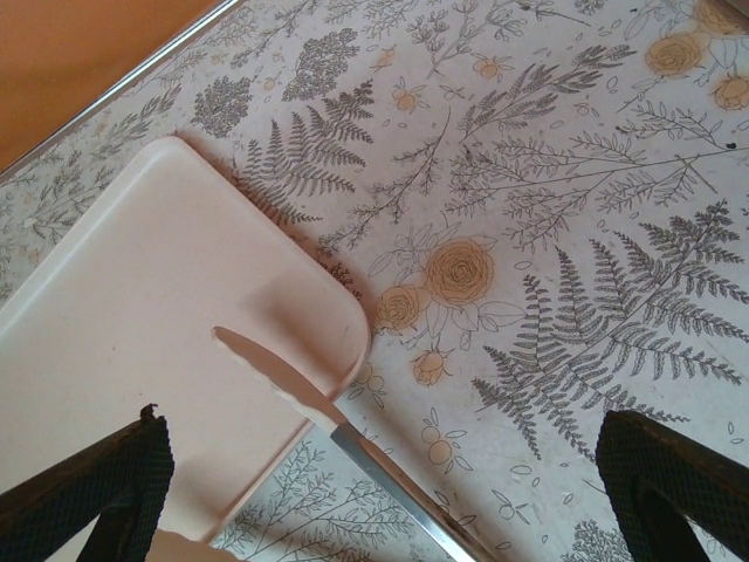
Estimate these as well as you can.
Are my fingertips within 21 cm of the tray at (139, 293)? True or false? False.
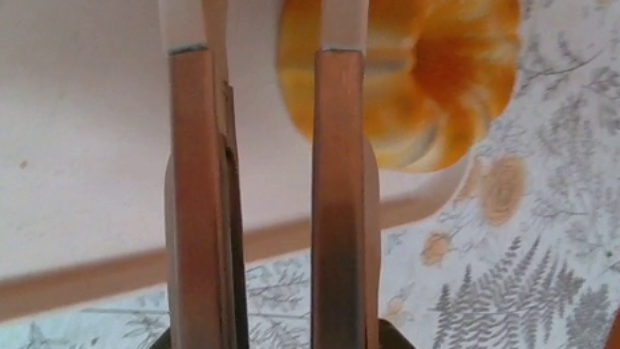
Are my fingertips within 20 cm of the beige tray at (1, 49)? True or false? True.
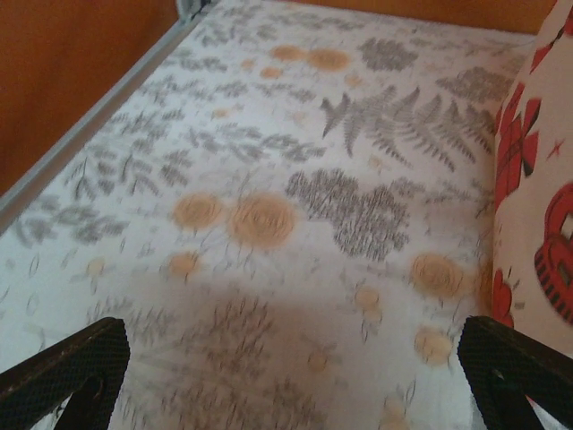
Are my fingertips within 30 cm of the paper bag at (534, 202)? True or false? True.
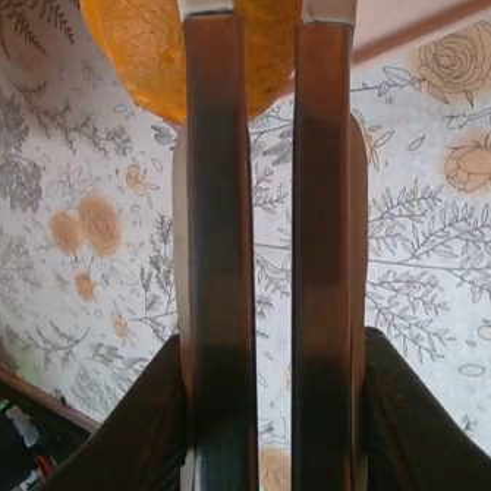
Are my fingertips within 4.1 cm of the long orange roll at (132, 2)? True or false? False.
